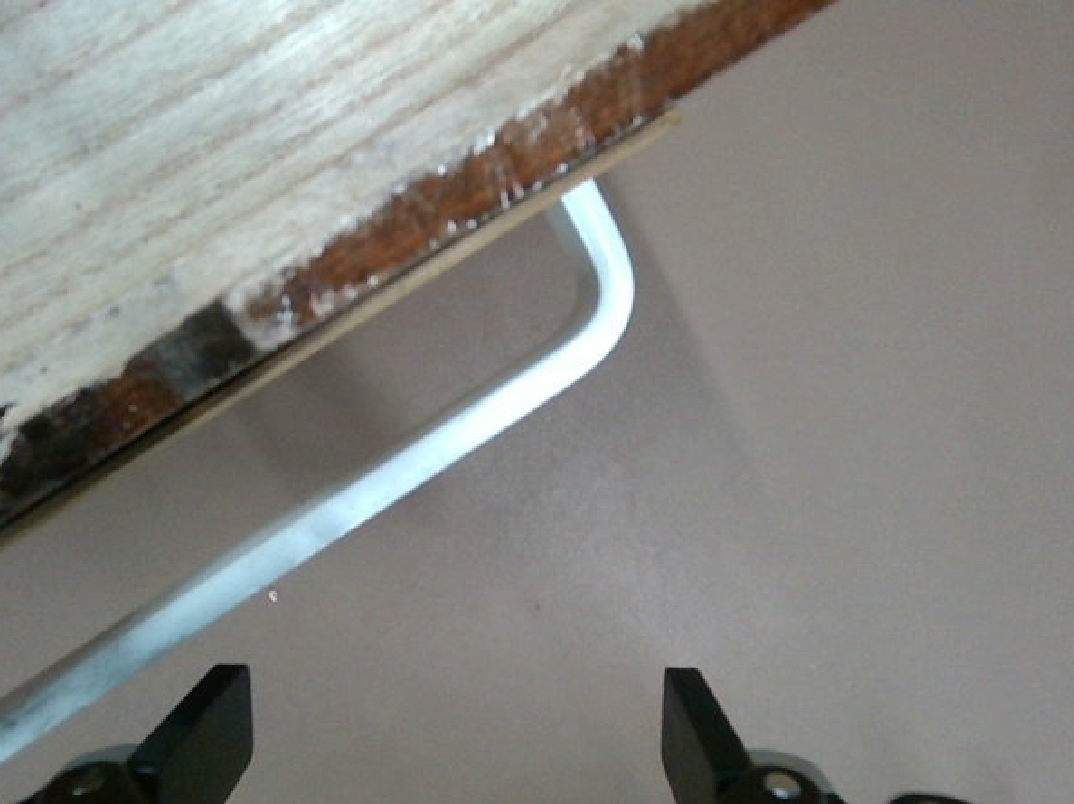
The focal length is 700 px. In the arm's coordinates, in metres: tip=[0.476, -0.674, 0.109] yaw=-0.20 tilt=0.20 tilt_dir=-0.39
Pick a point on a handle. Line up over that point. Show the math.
Handle: at (461, 436)
Going straight down, the gripper lands at: (416, 560)
Error right in the picture ≈ -0.001 m
Error up in the picture ≈ 0.067 m
Picture right, in the arm's axes = (cos(yaw), sin(yaw)) = (cos(-0.20), sin(-0.20)) = (0.980, -0.199)
Picture up, in the arm's axes = (-sin(yaw), cos(yaw)) = (0.199, 0.980)
Move = error right · picture right + error up · picture up = -0.001 · (0.980, -0.199) + 0.067 · (0.199, 0.980) = (0.012, 0.066) m
Target = tip + move = (0.476, -0.674) + (0.012, 0.066) = (0.488, -0.608) m
Distance to move = √(0.012² + 0.066²) = 0.067 m
Already lined up (within 0.02 m)? 0.067 ≥ 0.02, so no
